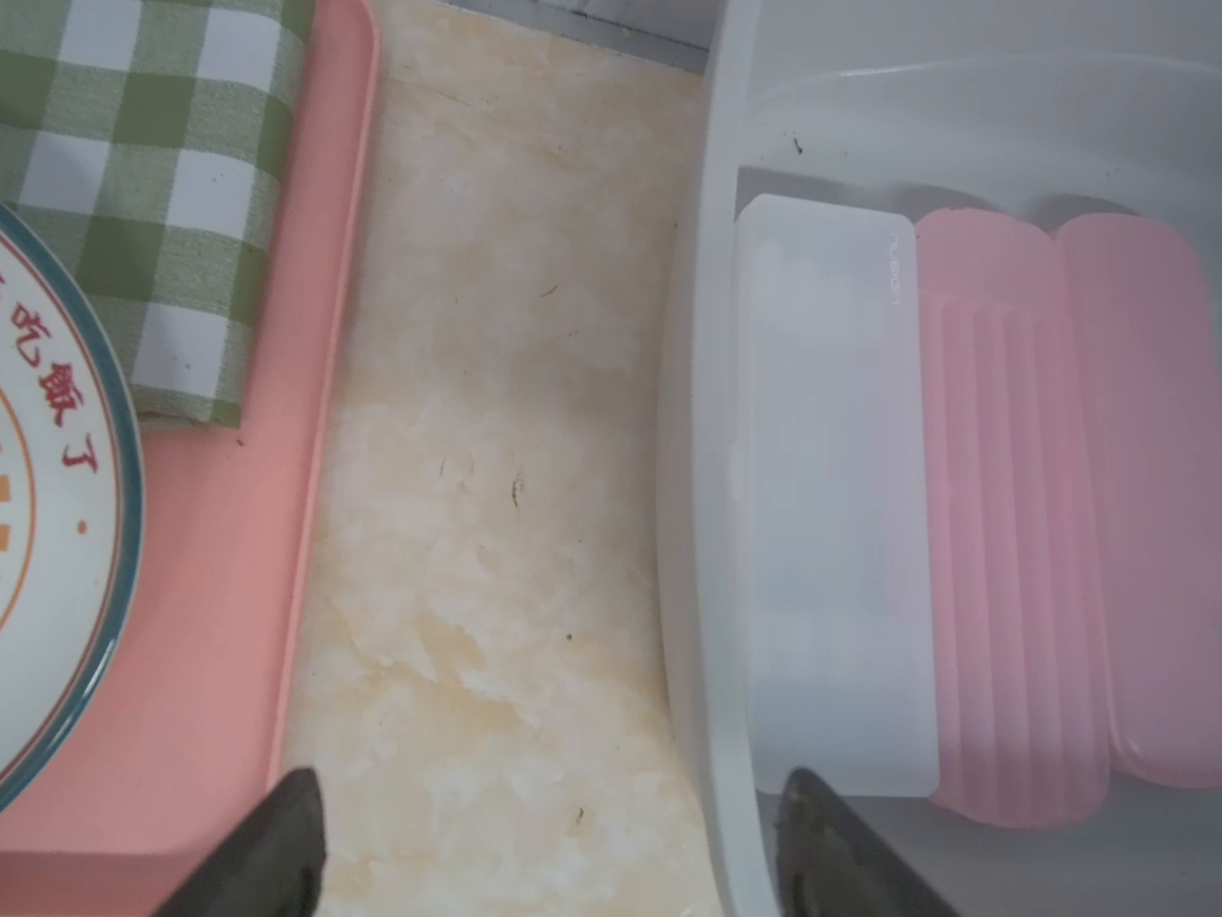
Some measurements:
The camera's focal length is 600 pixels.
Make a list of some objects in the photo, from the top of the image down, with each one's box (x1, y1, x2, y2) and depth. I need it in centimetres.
- white plastic bin: [732, 194, 940, 797]; 20.8 cm
- pink tray: [916, 209, 1110, 827]; 21.0 cm

